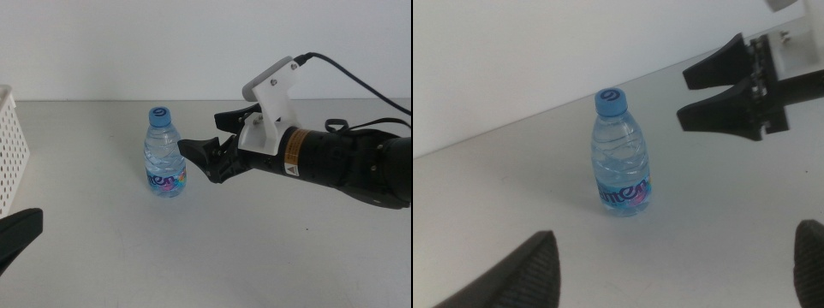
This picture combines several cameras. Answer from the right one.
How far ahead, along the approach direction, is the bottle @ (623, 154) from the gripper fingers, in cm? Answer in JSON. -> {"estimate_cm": 28.5}
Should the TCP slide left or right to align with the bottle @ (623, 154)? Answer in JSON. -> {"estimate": "left"}
